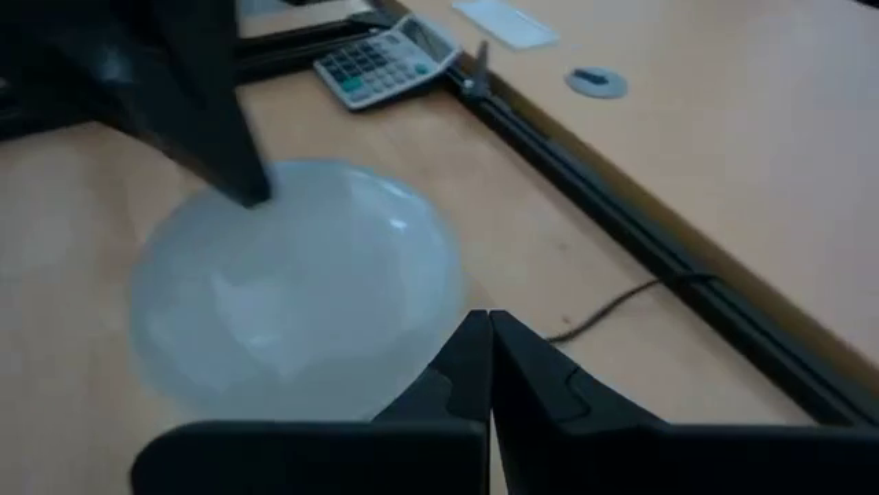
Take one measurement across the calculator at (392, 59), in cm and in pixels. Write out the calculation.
Physical span ≈ 14.9 cm
Edges: (331, 90), (447, 33)
Span in the image = sqrt((447 - 331)^2 + (90 - 33)^2) = 129 px
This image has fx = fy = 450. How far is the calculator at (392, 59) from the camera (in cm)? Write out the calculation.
Distance from the camera = focal length * physical span / span in the image = 450 * 14.9 / 129 = 52.0 cm
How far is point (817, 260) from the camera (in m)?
0.362
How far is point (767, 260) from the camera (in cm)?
36.1
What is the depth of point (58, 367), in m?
0.280
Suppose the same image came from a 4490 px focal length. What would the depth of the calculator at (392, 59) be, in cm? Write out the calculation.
Distance from the camera = focal length * physical span / span in the image = 4490 * 14.9 / 129 = 518.6 cm
